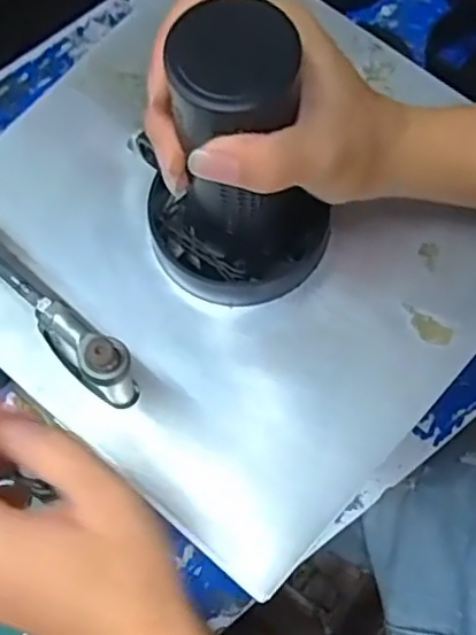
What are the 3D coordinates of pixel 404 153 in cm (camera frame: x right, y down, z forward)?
(8.0, -7.4, 33.5)

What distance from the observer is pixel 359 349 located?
0.361 metres

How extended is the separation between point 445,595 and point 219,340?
28.7 cm

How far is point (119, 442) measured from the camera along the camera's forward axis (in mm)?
348

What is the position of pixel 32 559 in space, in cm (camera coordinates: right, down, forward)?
(-7.3, 8.7, 22.0)

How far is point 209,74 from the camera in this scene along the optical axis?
27.9cm

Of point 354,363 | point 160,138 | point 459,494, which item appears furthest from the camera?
point 459,494

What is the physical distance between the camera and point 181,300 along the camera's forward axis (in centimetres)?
37.7

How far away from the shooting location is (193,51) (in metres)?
0.284

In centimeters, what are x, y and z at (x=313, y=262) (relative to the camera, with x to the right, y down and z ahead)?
(4.3, -2.7, 38.0)

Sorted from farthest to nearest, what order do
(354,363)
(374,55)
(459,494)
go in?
(459,494) > (374,55) > (354,363)

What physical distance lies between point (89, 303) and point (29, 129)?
0.122m

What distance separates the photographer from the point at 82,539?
0.743ft

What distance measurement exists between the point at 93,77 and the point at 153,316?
16.5 cm

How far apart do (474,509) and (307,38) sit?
346 mm

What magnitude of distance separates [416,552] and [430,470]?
0.067 m

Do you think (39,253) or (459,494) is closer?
(39,253)

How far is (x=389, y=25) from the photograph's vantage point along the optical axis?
2.156 feet

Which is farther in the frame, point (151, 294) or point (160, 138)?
point (151, 294)

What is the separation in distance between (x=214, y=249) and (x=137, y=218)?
5.7 cm

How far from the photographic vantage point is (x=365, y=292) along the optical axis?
375mm

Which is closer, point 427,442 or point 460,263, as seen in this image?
point 460,263

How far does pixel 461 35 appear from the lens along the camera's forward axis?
63.9cm
